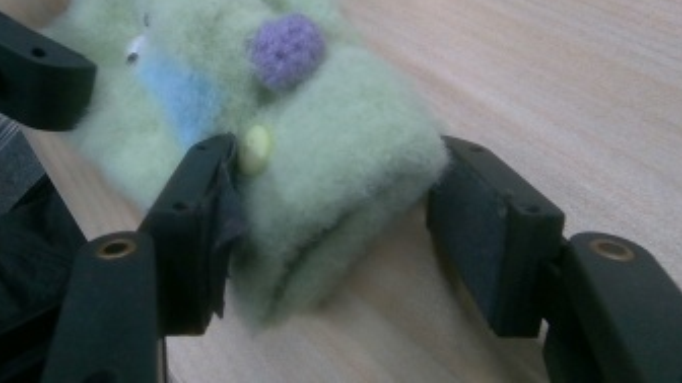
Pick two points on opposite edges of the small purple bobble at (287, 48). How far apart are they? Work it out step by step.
Actual size: about 1.4 cm
Edges: (276, 19), (299, 81)
Apparent size = sqrt((299 - 276)^2 + (81 - 19)^2) = 66 px
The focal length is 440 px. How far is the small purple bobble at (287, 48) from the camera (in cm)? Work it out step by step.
Depth = focal length * actual size / apparent size = 440 * 1.4 / 66 = 9.3 cm
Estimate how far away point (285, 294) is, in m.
0.108
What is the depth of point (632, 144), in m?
0.100
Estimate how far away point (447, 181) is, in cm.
8.6
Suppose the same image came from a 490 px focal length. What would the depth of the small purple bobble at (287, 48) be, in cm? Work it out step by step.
Depth = focal length * actual size / apparent size = 490 * 1.4 / 66 = 10.4 cm
